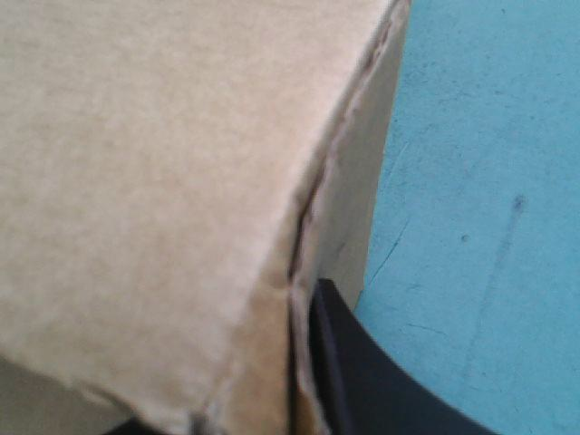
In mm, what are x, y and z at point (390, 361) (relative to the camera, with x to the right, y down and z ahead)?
(18, 30, 81)

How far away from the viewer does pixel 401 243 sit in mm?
255

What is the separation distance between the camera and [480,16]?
1.032 ft

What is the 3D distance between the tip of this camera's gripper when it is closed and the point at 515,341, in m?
0.16

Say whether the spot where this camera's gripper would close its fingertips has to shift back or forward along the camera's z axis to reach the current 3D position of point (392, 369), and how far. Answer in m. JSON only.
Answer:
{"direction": "back", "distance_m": 0.044}

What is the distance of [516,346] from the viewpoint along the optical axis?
22.7cm

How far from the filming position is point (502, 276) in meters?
0.24

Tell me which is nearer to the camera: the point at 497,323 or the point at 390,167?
the point at 497,323

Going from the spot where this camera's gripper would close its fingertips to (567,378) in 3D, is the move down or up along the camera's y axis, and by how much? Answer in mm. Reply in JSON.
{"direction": "down", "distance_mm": 56}

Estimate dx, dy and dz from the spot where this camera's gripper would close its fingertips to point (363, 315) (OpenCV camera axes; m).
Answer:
(0.039, 0.032, 0.119)

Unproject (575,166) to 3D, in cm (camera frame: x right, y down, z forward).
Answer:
(16.6, -1.8, 26.2)

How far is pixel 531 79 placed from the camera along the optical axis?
0.29 metres

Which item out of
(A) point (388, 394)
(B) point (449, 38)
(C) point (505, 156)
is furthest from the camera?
(B) point (449, 38)

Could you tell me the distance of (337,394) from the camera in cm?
6.9

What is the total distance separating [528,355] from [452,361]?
0.04 m

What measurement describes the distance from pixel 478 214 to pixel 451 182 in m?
0.02

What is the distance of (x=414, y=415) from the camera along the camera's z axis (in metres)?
0.06

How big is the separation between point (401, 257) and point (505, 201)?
6.8 cm

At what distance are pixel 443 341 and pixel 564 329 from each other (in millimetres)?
60

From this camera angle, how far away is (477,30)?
310 mm

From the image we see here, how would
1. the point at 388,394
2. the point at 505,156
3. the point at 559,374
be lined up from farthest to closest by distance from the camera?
the point at 505,156 > the point at 559,374 > the point at 388,394

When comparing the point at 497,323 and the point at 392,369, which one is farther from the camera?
the point at 497,323

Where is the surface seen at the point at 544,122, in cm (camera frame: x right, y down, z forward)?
(15.5, -4.5, 27.5)

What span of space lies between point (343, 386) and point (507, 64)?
0.938ft

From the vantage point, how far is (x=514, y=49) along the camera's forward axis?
0.30m

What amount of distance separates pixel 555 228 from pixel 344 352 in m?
0.21

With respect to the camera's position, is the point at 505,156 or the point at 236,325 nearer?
the point at 236,325
